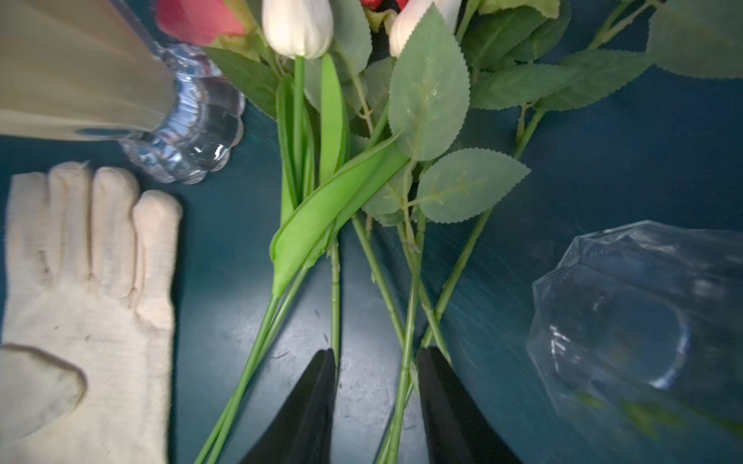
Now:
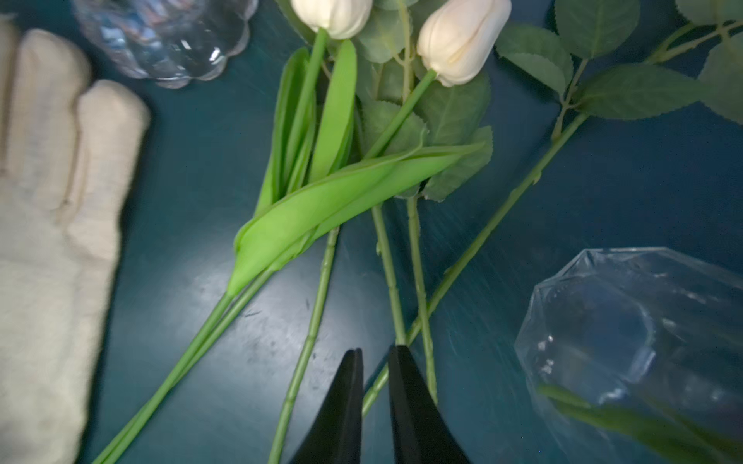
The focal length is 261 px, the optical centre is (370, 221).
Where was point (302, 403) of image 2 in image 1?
[338, 433]
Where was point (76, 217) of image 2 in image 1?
[141, 298]
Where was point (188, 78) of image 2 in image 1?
[204, 172]
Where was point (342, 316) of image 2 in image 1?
[357, 344]
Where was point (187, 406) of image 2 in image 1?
[242, 445]
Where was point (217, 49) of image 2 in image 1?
[221, 145]
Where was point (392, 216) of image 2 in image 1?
[382, 244]
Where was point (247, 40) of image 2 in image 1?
[242, 131]
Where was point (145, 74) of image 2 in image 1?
[174, 178]
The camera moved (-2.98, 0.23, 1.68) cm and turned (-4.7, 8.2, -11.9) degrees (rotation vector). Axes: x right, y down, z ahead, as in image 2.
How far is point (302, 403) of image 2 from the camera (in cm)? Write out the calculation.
In image 1: (338, 433)
Lens distortion: small, but non-square pixels can throw off triangulation
Depth ≈ 15.6 cm
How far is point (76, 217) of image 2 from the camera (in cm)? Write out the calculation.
In image 1: (141, 298)
Lens distortion: small
With the camera's turn undone = (141, 298) rotated by (4.7, -8.2, 11.9) degrees = (58, 226)
Parallax in x = 58 − 76 = -18 px
Pixels from centre = 58 − 370 = -312 px
Depth = (focal length × move right − pixels from centre × move ahead) ÷ parallax = (261 × (-2.98) − (-312) × 1.68) ÷ (-18) = (-777.78 − (-524.16)) ÷ (-18) = -253.62 ÷ (-18) = 14.1 cm
